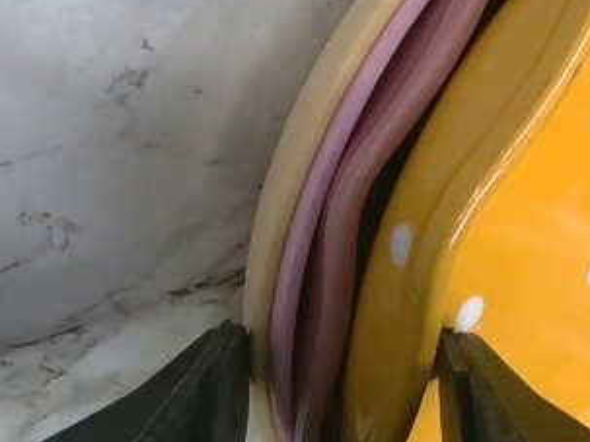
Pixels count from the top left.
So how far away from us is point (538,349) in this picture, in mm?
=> Approximately 176 mm
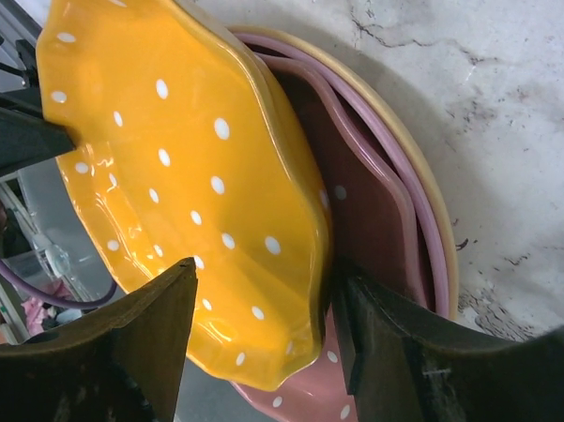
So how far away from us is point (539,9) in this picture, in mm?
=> Approximately 103 mm
